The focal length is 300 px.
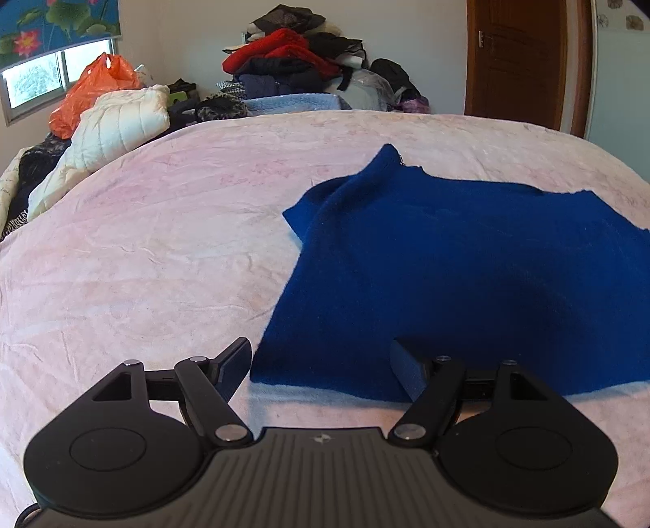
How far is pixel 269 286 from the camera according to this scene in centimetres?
21.9

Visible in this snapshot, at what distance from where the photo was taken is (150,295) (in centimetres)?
21.4

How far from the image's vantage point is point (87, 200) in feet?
1.27

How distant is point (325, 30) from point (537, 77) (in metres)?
1.67

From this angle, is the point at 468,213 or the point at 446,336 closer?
the point at 446,336

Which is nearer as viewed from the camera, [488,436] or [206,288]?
[488,436]

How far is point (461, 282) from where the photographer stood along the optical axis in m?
0.18

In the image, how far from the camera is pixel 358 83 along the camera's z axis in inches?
63.64

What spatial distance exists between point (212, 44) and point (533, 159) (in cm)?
262.5

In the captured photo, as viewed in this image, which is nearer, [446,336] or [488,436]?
[488,436]

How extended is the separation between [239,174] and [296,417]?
322mm

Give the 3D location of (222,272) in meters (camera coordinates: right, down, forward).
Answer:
(-0.080, 0.002, 0.233)

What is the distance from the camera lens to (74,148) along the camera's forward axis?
535 mm

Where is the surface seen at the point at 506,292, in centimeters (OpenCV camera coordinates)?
(11.9, 1.4, 17.2)

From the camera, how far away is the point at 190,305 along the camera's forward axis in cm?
20.7

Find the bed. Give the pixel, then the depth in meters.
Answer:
(163, 252), 0.258 meters

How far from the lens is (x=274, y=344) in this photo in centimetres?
15.9

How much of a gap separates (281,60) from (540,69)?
1.99 metres
